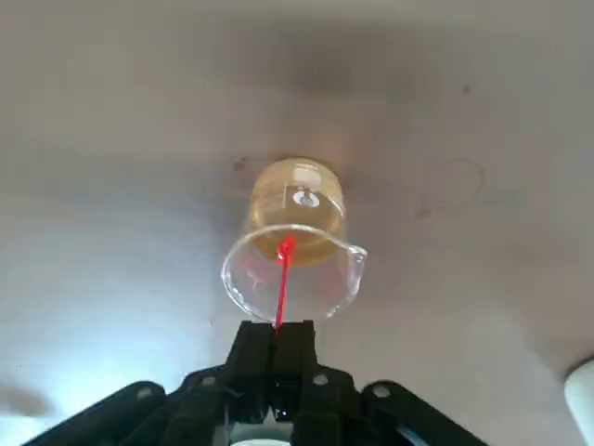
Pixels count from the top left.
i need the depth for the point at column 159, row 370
17.0 inches.
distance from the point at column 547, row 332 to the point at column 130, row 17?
17.4 inches.
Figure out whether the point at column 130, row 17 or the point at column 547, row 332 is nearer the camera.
The point at column 130, row 17.
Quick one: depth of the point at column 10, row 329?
15.7 inches.
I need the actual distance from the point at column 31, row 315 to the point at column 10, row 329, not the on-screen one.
1.7 inches.
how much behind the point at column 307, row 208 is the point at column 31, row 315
6.8 inches.
